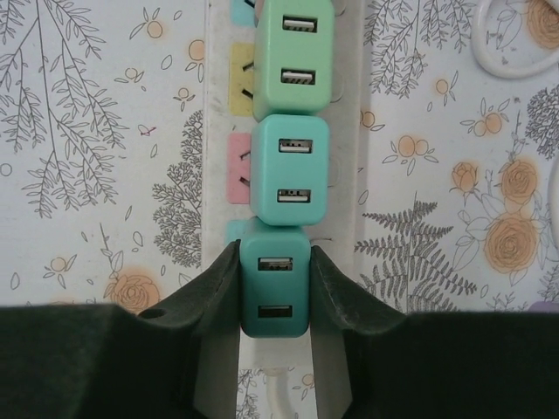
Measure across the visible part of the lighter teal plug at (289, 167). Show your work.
Actual span ≈ 3.9 cm
Edges: (289, 115), (289, 225)
Span in the image = 225 - 115 = 110 px
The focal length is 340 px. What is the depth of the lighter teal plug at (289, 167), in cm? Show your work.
Distance = focal length · actual span / span in the image = 340 · 3.9 / 110 = 12.1 cm
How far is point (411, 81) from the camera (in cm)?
20.6
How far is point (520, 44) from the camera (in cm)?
21.5
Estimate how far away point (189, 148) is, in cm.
19.0
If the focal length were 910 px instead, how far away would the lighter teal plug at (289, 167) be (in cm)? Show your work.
Distance = focal length · actual span / span in the image = 910 · 3.9 / 110 = 32.3 cm
